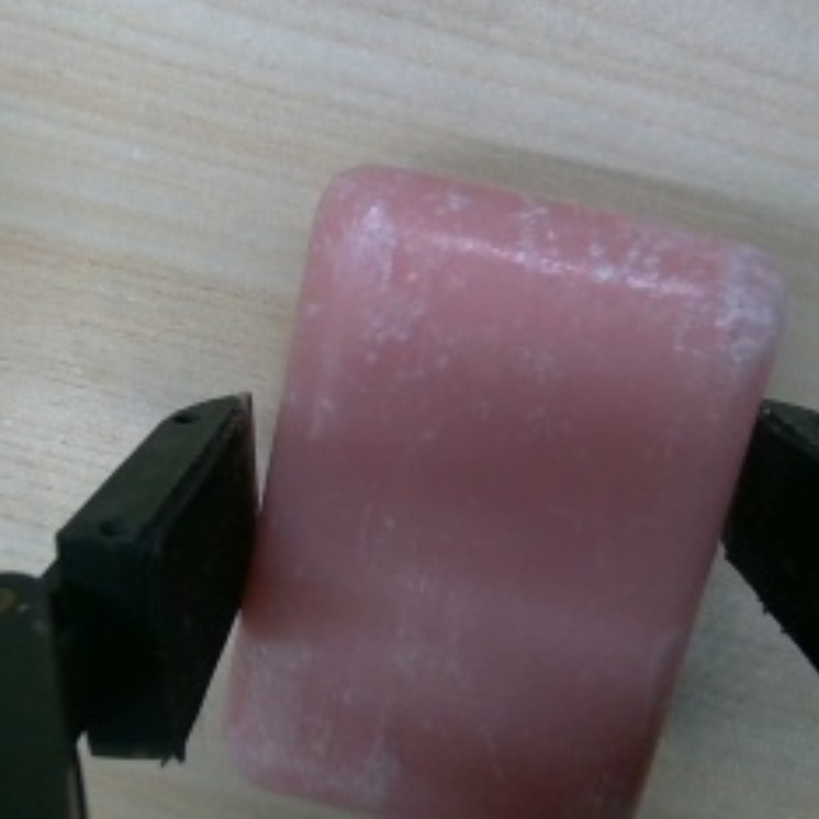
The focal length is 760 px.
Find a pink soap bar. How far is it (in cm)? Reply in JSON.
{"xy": [537, 337], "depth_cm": 7.1}
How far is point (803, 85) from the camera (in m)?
0.10
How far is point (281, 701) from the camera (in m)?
0.08
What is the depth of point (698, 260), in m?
0.07
